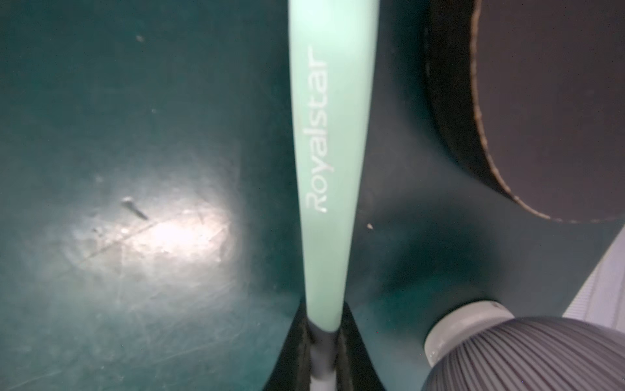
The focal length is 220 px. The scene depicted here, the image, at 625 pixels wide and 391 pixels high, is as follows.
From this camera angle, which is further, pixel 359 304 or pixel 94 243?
pixel 359 304

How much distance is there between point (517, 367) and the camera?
0.213ft

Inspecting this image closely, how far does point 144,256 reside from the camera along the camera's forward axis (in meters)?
0.07

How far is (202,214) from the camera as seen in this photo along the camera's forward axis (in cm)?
7.2

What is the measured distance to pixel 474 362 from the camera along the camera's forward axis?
0.07 meters

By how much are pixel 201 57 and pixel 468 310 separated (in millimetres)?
138

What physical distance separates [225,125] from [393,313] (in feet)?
0.34

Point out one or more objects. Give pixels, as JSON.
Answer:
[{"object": "handle", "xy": [329, 136]}]

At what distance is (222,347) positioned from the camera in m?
0.10

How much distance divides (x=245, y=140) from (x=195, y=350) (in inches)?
3.59

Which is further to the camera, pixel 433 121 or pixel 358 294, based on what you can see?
pixel 358 294

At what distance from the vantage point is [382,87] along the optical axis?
64 millimetres

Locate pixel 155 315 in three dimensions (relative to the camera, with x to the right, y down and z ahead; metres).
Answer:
(-0.064, 0.045, 0.085)

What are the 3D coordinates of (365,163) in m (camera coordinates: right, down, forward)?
(0.015, -0.008, 0.073)

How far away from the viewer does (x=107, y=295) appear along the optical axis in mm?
78

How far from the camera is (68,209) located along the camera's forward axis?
65mm

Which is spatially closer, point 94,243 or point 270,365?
point 94,243

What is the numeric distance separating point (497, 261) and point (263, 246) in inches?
4.14
